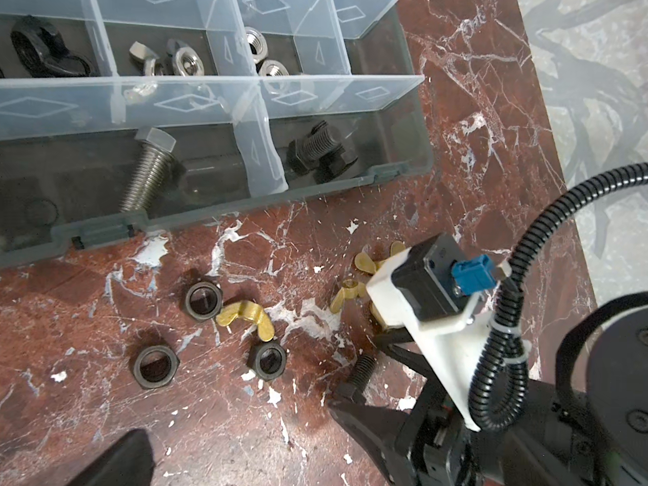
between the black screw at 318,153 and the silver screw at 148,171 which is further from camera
Probably the black screw.
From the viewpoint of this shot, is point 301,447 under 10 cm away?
No
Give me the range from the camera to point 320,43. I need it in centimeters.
About 26.4 cm.
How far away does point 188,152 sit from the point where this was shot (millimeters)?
237 mm, roughly.
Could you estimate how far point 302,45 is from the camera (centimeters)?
28.4 cm, roughly.
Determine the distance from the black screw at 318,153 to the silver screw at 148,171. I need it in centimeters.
Around 11.7 cm, point to point.
